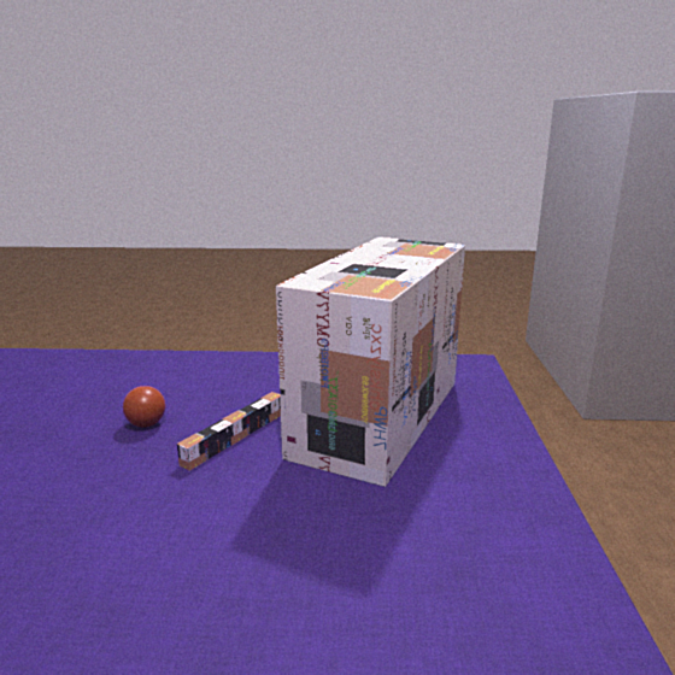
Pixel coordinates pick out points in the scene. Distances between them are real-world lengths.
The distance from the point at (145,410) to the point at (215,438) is 0.082 metres.
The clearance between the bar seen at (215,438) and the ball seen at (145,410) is 0.064 metres.
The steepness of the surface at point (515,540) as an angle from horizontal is 0°.
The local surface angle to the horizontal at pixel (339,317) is 90°.
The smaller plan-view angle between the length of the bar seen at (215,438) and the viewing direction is 35°.
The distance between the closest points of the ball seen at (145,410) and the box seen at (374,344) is 0.134 metres.
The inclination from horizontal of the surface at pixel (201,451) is 90°.
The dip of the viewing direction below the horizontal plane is 20°.
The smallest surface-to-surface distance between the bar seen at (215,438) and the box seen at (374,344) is 0.042 metres.
